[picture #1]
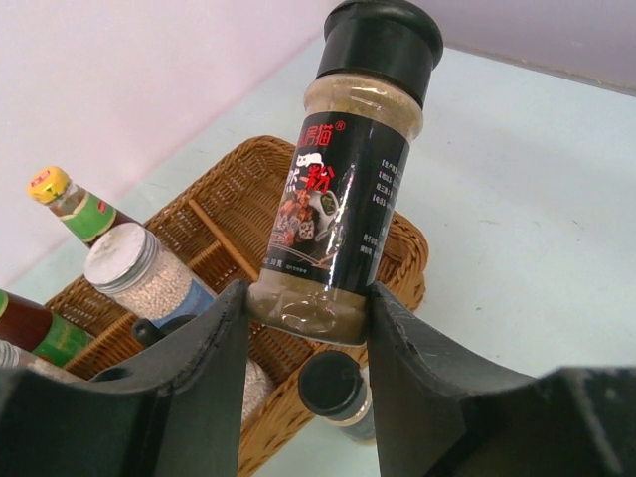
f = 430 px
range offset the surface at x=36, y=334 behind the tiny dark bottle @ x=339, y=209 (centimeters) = 27.2
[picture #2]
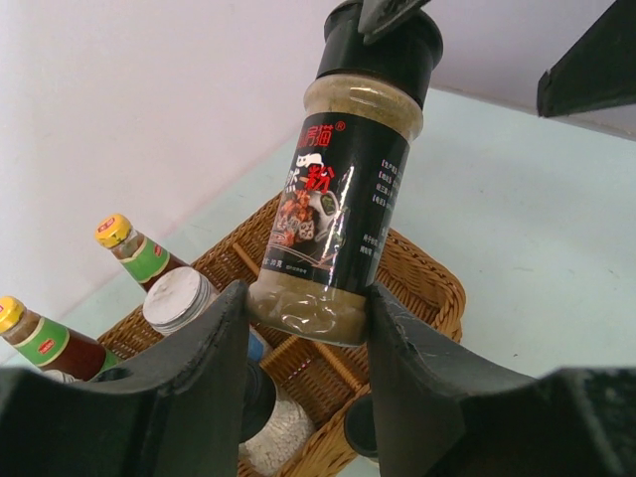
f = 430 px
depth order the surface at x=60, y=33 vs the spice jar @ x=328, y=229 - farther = surface at x=60, y=33
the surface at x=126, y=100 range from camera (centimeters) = 59.1
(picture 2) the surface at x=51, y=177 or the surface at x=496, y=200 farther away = surface at x=51, y=177
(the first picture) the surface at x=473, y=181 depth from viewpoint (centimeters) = 44.3
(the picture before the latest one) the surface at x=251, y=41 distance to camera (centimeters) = 67.5
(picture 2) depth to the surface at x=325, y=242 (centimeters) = 12.0
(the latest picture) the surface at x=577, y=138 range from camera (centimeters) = 50.3
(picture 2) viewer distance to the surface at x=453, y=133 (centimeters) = 59.3
